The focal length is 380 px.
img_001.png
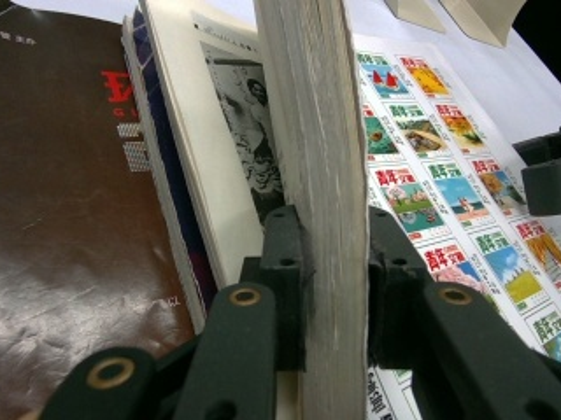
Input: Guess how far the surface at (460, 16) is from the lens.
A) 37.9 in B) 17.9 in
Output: B
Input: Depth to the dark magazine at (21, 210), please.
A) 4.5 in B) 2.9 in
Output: A
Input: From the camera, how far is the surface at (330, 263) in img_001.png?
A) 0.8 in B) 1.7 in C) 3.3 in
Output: C
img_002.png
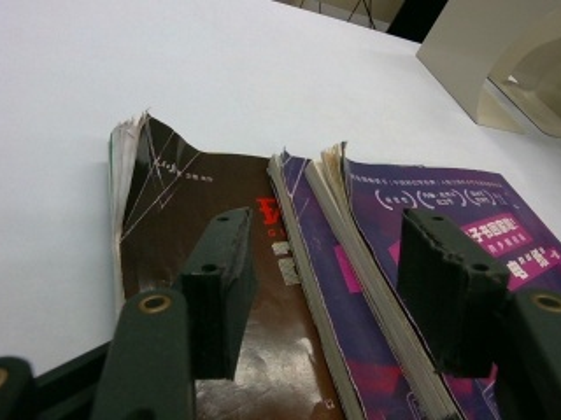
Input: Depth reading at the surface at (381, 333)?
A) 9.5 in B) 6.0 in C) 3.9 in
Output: B
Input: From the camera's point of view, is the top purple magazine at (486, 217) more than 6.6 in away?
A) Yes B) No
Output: A
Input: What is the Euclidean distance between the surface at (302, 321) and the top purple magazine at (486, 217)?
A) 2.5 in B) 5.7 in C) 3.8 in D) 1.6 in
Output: B
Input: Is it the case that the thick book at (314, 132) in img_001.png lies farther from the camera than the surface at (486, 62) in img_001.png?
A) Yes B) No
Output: B
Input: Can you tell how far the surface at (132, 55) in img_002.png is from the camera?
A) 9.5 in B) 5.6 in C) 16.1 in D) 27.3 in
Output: A
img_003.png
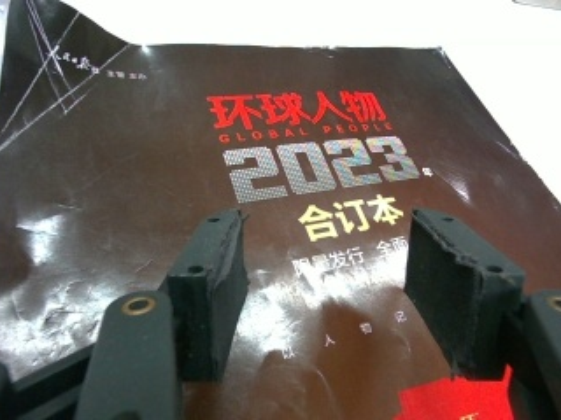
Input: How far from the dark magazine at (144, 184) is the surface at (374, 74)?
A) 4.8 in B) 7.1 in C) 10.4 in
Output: A
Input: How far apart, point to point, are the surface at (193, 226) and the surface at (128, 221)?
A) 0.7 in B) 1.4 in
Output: A
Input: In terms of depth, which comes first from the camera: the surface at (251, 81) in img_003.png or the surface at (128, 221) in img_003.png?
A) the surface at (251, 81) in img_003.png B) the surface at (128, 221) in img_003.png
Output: B
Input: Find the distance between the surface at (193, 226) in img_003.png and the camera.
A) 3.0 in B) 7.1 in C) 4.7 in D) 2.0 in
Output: C
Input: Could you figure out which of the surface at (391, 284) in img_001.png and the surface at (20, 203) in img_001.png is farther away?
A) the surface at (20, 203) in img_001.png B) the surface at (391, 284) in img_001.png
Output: A
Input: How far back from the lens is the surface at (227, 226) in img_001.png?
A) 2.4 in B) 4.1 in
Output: B
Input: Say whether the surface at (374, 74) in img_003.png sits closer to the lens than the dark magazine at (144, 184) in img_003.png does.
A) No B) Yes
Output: A
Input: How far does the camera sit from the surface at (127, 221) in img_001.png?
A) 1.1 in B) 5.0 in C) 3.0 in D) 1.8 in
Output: B
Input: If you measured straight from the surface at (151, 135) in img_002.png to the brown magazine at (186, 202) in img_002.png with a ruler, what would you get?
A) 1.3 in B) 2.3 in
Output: A
